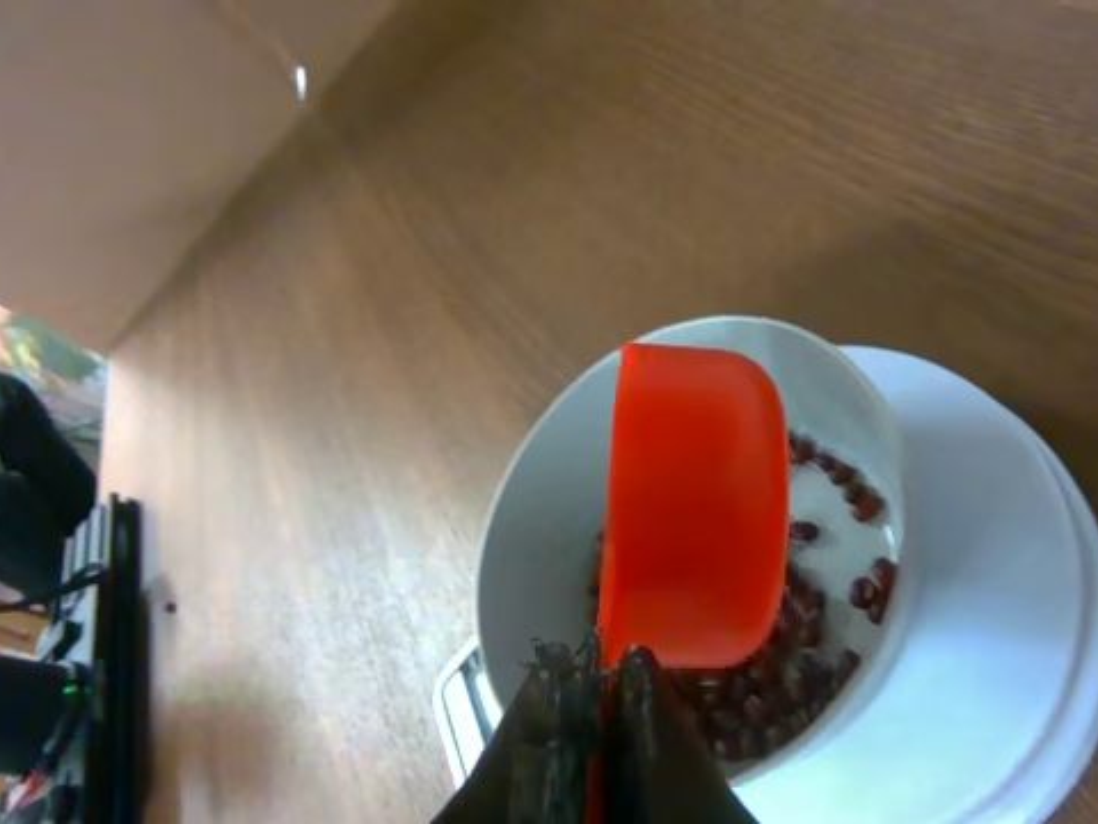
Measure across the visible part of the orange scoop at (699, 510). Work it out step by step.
True size ≈ 2.7 cm
Opposite edges: (609, 503), (787, 517)
Size in pixels = √((787 - 609)² + (517 - 503)²) = 179 px
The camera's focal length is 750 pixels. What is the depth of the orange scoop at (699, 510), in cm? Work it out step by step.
Distance = focal length × true size / size in pixels = 750 × 2.7 / 179 = 11.3 cm
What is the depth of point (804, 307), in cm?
29.4
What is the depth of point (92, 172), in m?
0.77
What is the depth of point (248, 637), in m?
0.42
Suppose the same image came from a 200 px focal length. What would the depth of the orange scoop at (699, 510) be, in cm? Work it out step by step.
Distance = focal length × true size / size in pixels = 200 × 2.7 / 179 = 3.0 cm
